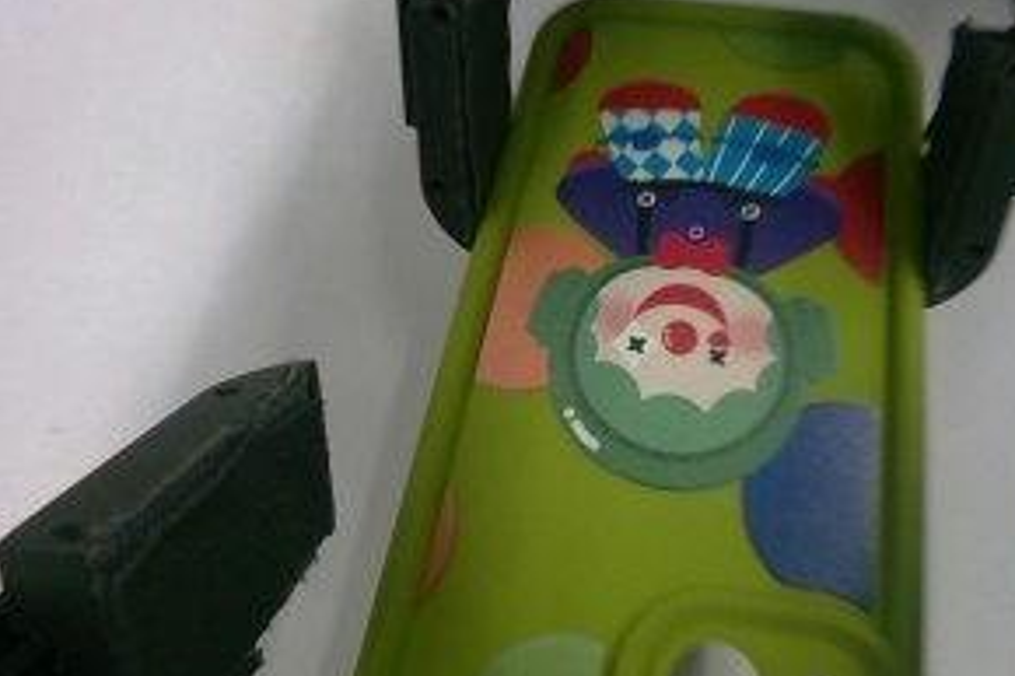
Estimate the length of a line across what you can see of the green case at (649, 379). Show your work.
Actual size ~ 7.1 cm
Endpoints: (439, 377), (919, 382)
Size in pixels = sqrt((919 - 439)**2 + (382 - 377)**2) = 480 px
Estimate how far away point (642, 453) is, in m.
0.108
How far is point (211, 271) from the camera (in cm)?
19.3
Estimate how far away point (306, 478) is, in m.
0.080
